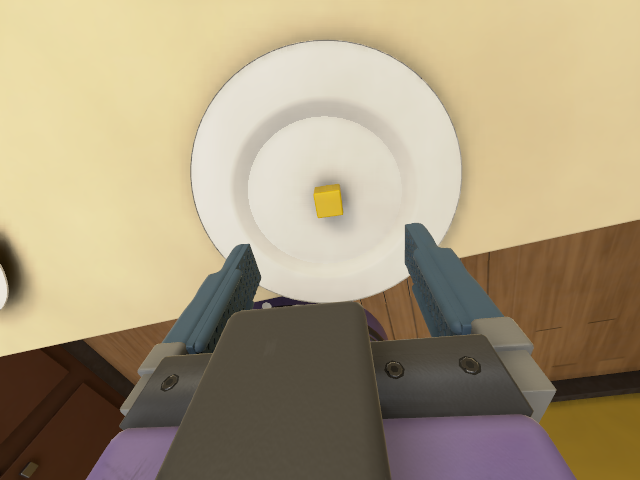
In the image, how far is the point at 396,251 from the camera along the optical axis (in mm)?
274

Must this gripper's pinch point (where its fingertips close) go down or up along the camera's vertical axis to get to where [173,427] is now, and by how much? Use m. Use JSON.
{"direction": "down", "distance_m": 0.036}

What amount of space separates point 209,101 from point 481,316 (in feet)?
0.830

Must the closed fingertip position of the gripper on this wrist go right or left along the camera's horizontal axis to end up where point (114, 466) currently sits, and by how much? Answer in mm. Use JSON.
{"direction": "left", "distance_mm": 49}

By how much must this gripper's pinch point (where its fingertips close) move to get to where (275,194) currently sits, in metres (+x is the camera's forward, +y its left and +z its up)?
(0.099, 0.051, 0.055)

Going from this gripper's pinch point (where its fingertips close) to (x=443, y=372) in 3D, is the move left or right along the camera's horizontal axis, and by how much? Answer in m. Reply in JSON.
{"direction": "right", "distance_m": 0.025}

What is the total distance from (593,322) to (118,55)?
2.133 meters

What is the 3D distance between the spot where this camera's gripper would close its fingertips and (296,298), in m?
0.169

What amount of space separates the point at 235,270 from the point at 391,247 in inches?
7.40

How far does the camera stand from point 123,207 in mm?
276

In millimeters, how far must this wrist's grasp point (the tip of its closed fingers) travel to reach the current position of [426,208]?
140

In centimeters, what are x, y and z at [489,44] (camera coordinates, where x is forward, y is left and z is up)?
(19.4, -13.2, 15.2)

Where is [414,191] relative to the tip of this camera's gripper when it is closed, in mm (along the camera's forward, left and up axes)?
(84, -87, 55)

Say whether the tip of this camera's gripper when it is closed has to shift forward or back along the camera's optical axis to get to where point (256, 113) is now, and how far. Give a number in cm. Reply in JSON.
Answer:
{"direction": "forward", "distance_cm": 5.2}

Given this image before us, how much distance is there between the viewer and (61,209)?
280mm

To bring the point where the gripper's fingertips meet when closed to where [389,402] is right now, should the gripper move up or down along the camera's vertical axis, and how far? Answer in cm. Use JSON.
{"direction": "down", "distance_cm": 2.8}

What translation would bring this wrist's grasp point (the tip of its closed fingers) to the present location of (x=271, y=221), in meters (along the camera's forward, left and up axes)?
(0.114, 0.058, 0.028)

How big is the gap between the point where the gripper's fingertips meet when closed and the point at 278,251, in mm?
141

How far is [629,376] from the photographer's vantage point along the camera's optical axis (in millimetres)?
1548

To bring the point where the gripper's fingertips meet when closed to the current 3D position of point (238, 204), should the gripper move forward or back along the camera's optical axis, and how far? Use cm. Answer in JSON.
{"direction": "forward", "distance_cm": 9.8}
